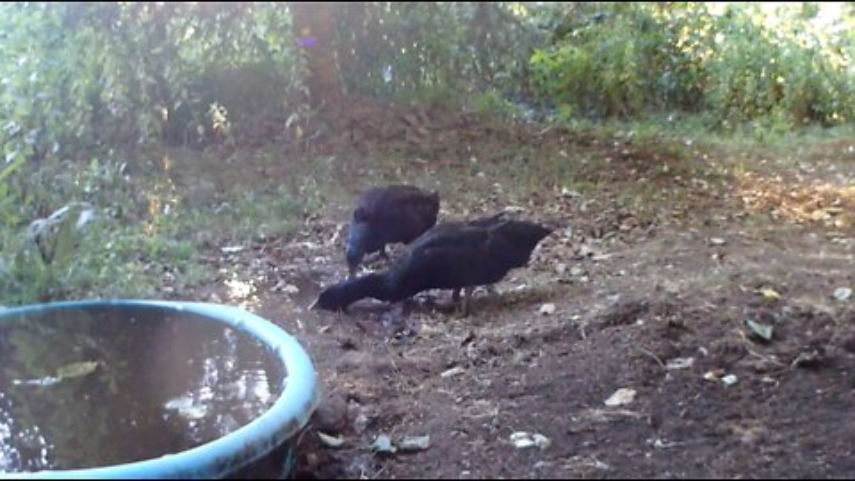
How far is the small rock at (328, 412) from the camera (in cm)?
291.6
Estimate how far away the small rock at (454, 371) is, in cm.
341.8
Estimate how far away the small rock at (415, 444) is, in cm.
280.4
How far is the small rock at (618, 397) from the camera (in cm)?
296.7
